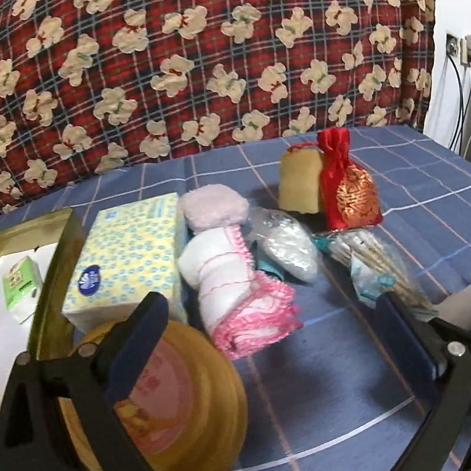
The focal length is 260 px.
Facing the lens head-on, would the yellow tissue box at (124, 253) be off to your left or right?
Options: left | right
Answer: right
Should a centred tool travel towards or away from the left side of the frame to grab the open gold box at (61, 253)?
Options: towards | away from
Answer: towards
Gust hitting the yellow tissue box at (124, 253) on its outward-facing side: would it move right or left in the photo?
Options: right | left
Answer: right
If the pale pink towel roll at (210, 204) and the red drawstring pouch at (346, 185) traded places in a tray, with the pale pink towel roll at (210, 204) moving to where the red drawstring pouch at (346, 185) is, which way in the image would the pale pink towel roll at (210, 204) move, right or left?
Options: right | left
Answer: right
